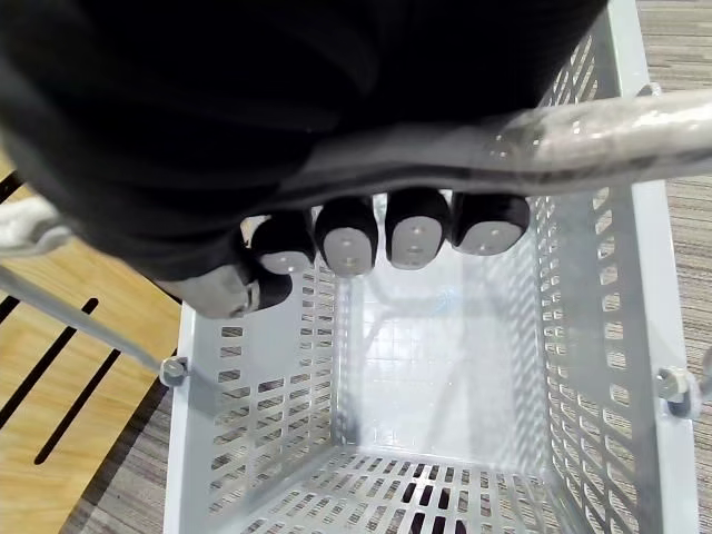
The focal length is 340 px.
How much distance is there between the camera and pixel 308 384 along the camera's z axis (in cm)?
32.9

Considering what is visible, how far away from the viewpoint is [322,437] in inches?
13.45

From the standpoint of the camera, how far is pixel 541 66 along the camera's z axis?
0.195ft

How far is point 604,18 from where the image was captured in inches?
6.13

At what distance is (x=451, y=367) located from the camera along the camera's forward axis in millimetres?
341

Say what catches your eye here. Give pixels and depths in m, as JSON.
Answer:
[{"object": "basket", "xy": [579, 335], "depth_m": 0.209}]

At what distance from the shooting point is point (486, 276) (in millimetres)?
345

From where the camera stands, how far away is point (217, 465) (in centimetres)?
22.8

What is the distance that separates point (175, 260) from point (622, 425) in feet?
0.705

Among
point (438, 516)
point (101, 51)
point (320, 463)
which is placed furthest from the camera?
point (320, 463)

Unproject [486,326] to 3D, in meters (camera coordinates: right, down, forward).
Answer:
(0.140, 0.046, 0.336)

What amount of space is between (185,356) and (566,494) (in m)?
0.292

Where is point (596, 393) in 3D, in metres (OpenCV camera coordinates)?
(0.137, 0.062, 0.184)

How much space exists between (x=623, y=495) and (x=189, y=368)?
23.9 cm

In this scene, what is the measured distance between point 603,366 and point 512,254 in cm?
17.3

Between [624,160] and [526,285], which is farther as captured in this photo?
[526,285]

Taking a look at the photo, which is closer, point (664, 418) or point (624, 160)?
point (624, 160)

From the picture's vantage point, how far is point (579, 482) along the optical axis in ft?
0.753
